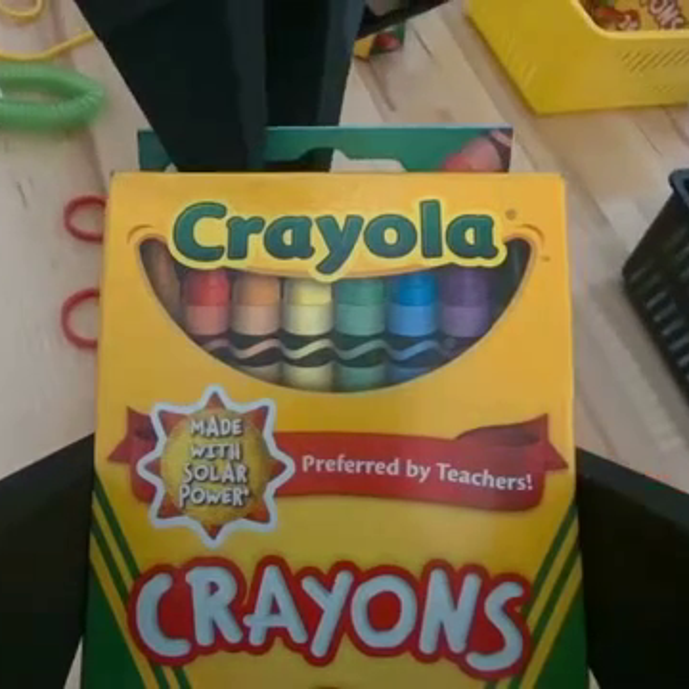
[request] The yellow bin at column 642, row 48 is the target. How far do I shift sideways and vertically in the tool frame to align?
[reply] right 16.1 centimeters and up 8.7 centimeters
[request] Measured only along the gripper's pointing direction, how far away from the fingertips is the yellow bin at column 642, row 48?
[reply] roughly 22.1 centimeters
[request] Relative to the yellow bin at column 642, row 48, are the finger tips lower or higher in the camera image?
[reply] lower
